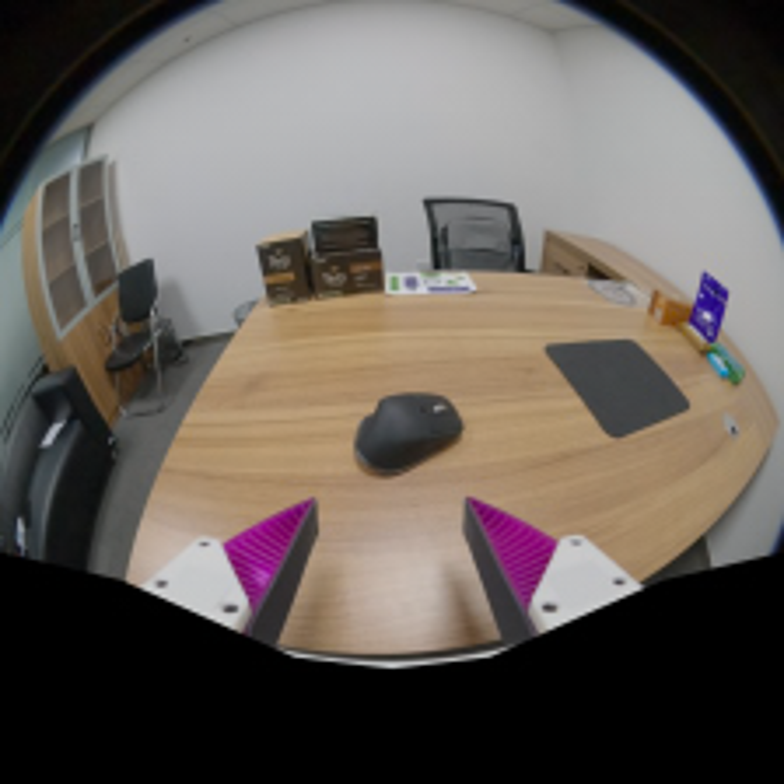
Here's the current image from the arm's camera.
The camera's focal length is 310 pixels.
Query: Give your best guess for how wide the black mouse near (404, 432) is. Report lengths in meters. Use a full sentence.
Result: The estimated width of the black mouse near (404, 432) is 0.066 meters.
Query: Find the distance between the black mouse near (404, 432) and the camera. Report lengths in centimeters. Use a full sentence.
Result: The black mouse near (404, 432) is at a depth of 29.2 centimeters.
